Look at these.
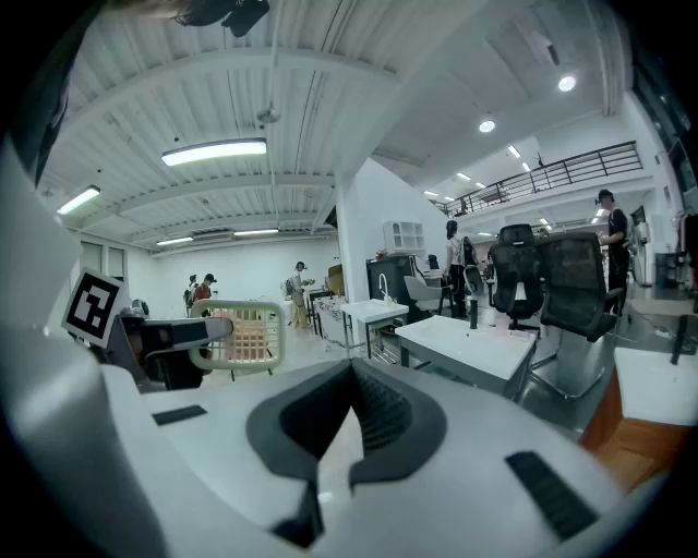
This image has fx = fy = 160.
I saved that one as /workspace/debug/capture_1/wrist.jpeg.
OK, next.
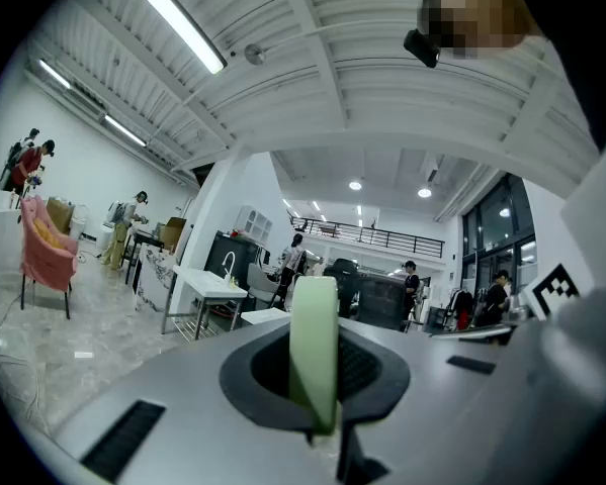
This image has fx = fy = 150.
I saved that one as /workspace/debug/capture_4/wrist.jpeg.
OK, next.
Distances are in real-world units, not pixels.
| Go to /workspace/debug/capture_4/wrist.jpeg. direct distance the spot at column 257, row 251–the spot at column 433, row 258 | 6.78 meters |
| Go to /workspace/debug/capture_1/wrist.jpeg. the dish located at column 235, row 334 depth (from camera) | 0.18 meters |
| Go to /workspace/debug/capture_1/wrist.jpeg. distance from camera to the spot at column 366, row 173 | 3.33 meters |
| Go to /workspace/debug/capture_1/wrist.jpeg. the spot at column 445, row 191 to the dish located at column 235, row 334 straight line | 9.07 meters |
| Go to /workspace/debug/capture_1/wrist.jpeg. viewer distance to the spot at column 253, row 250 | 4.61 meters |
